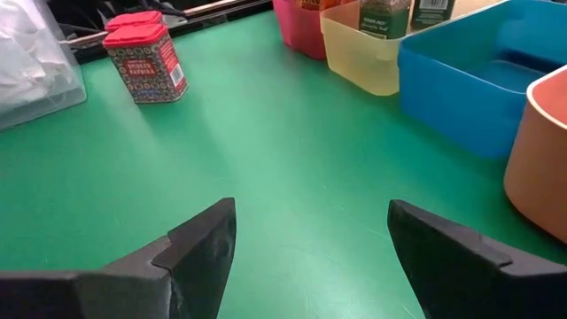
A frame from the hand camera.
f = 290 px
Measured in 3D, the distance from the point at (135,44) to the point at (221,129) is 5.4 inches.
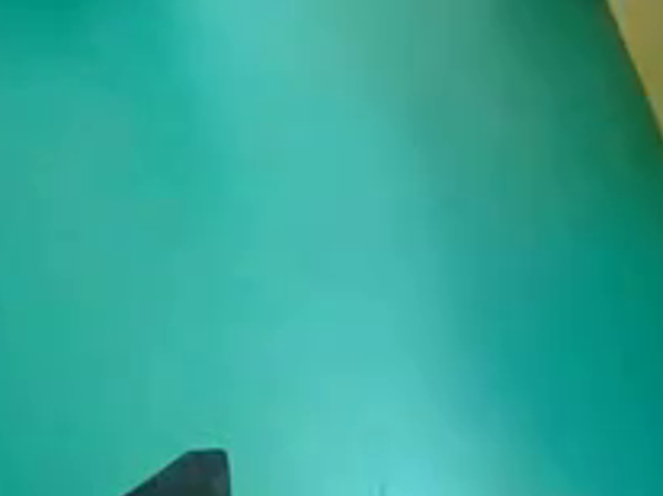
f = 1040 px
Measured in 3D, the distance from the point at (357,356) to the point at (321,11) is 5.3 inches.
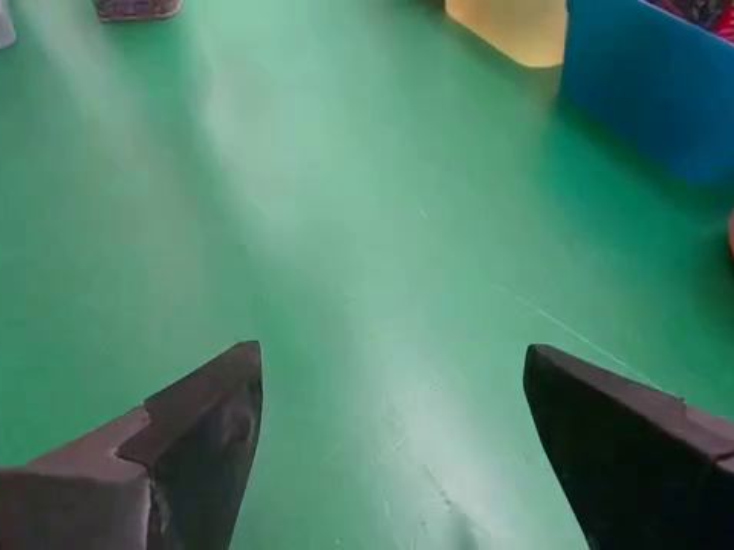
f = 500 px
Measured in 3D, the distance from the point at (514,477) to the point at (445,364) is 1.8 inches.
